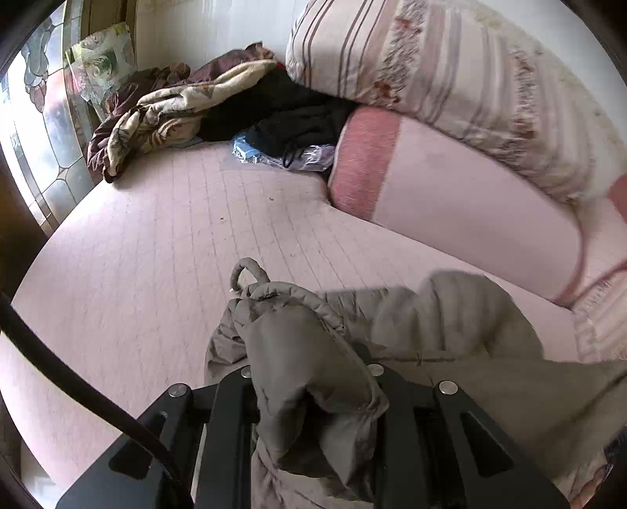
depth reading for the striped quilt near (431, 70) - 0.285m.
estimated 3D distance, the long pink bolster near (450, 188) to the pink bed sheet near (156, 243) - 0.521m.
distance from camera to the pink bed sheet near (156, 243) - 0.323m.
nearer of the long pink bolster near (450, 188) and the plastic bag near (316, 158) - The long pink bolster.
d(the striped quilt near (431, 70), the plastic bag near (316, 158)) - 0.302m.
